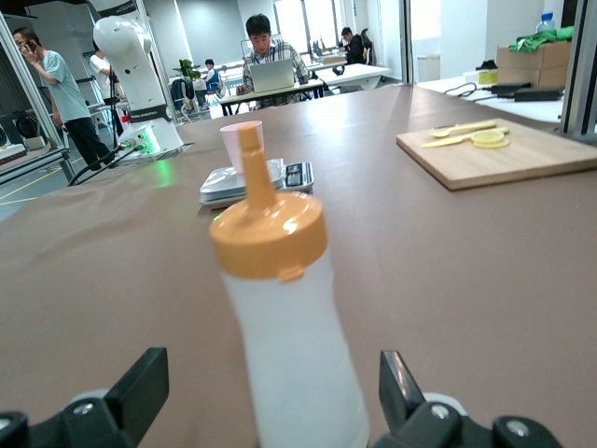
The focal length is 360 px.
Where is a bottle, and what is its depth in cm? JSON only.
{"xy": [270, 238], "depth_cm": 14.3}
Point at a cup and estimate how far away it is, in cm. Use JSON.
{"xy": [229, 133], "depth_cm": 61.8}
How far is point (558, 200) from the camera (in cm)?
45.7
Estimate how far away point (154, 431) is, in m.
0.25
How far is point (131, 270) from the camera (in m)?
0.48
